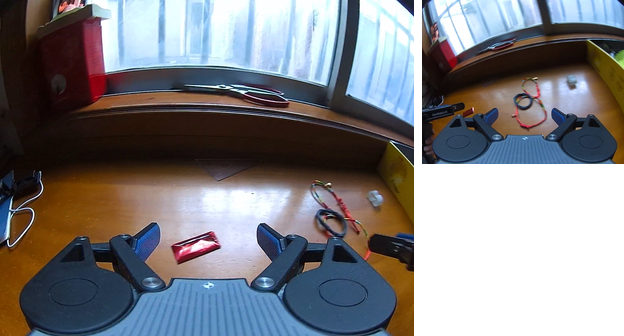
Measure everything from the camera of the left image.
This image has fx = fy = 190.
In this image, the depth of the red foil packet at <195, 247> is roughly 220 mm.
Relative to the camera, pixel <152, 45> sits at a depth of 436 mm.
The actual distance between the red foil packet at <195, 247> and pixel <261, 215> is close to 106 mm.
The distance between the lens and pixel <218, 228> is 245 mm.
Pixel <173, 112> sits 315 mm from the camera.
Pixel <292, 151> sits 360 mm from the camera.
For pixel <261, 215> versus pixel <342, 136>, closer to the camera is pixel <261, 215>.
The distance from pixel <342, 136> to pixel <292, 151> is 123 mm.
